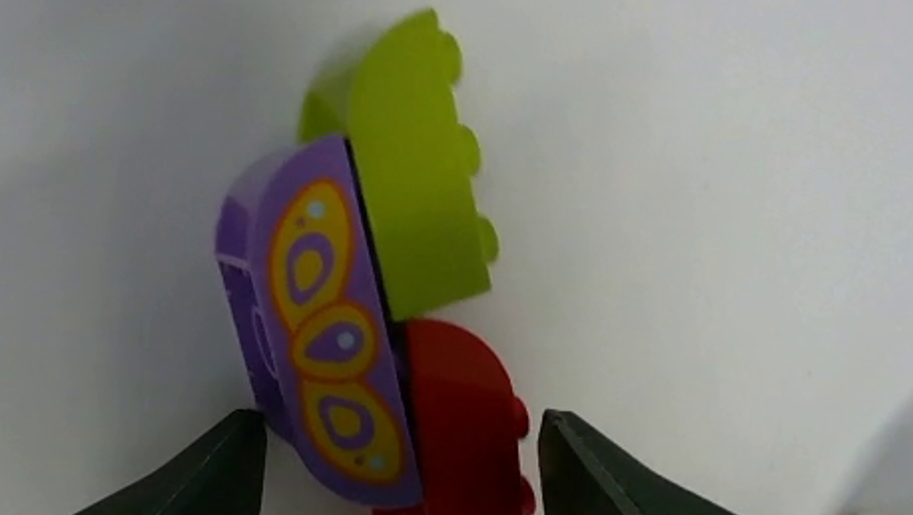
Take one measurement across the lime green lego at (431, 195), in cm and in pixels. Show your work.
Real size: about 4.2 cm
Edges: (362, 59), (481, 291)
Apparent size = sqrt((481 - 362)^2 + (291 - 59)^2) = 261 px
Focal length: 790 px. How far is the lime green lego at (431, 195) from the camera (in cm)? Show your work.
Depth = focal length * real size / apparent size = 790 * 4.2 / 261 = 12.7 cm
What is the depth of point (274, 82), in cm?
14.5
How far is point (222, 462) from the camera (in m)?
0.120
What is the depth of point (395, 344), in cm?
13.0
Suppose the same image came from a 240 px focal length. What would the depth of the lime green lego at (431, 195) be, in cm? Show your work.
Depth = focal length * real size / apparent size = 240 * 4.2 / 261 = 3.9 cm
